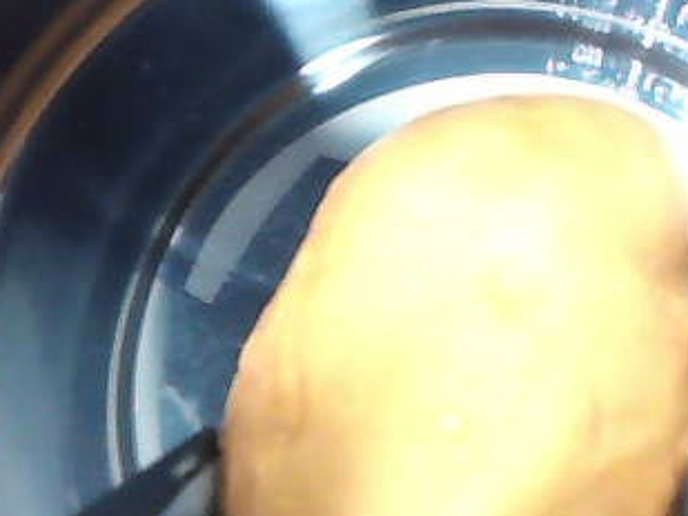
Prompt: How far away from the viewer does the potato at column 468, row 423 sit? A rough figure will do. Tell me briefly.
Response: The range from the camera to the potato at column 468, row 423 is 4 inches.

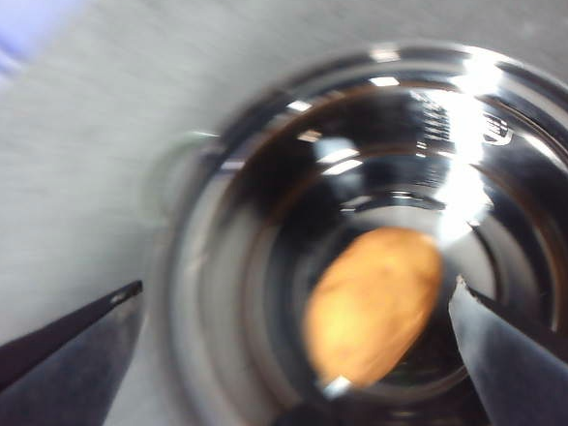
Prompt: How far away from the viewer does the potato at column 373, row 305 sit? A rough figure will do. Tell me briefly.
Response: The range from the camera to the potato at column 373, row 305 is 9 inches.

